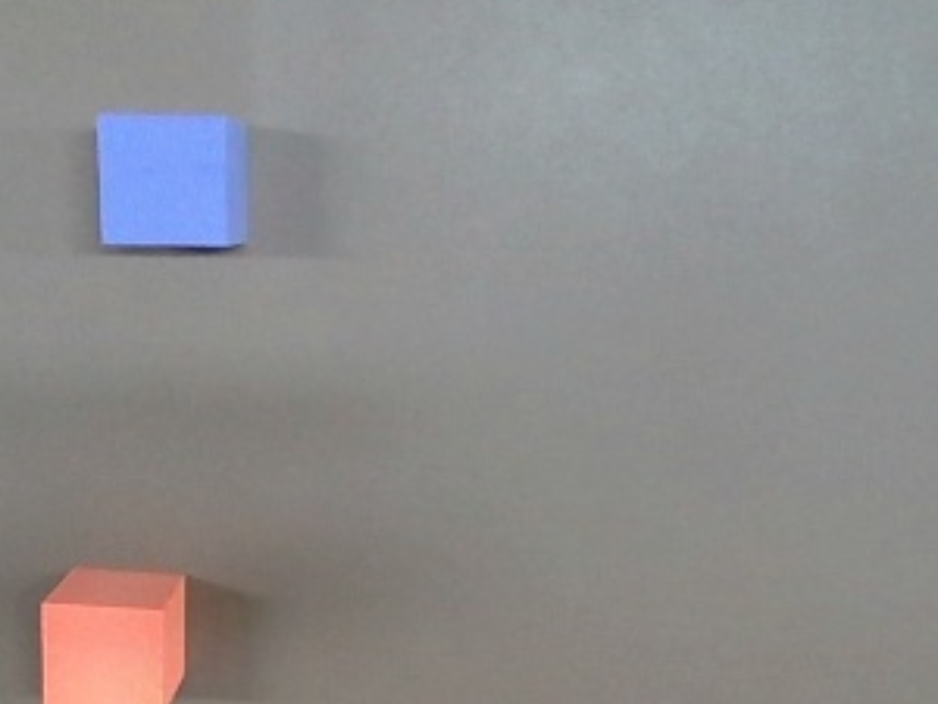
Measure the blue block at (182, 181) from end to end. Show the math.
True size ~ 6.7 cm
Endpoints: (101, 181), (245, 181)
Apparent size = 245 - 101 = 144 px
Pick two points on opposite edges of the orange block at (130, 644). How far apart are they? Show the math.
True size ~ 7.0 cm
Endpoints: (40, 641), (181, 646)
Apparent size = sqrt((181 - 40)**2 + (646 - 641)**2) = 141 px
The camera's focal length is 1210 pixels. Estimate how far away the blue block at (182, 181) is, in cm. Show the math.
Distance from the camera = focal length * true size / apparent size = 1210 * 6.7 / 144 = 56.3 cm
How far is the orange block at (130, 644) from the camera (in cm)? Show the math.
Distance from the camera = focal length * true size / apparent size = 1210 * 7.0 / 141 = 60.1 cm
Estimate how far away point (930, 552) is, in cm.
66.1
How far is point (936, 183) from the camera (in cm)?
61.9
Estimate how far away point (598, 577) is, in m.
0.665
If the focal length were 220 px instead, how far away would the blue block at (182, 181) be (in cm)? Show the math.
Distance from the camera = focal length * true size / apparent size = 220 * 6.7 / 144 = 10.2 cm
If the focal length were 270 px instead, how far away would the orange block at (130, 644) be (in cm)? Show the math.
Distance from the camera = focal length * true size / apparent size = 270 * 7.0 / 141 = 13.4 cm
